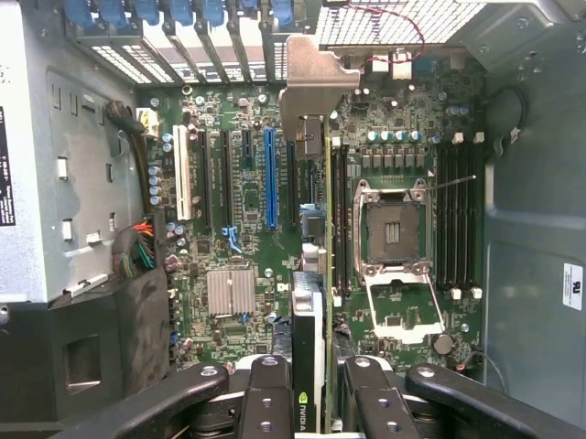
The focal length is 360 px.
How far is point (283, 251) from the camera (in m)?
0.35
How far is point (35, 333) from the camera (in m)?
0.20
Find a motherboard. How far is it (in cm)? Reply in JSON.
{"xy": [244, 205], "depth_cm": 34.5}
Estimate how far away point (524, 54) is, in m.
0.26
